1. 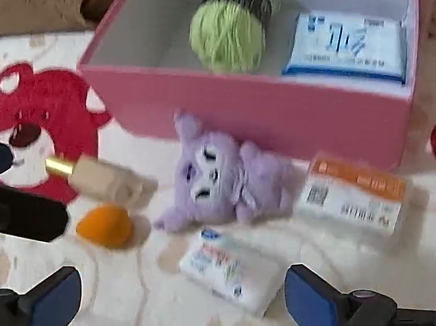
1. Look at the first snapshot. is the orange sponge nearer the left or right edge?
Left.
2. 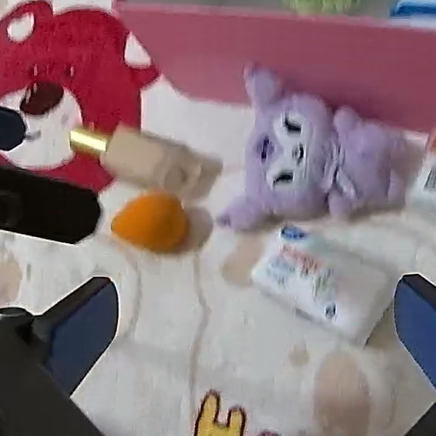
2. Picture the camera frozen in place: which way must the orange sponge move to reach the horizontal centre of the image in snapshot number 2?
Right.
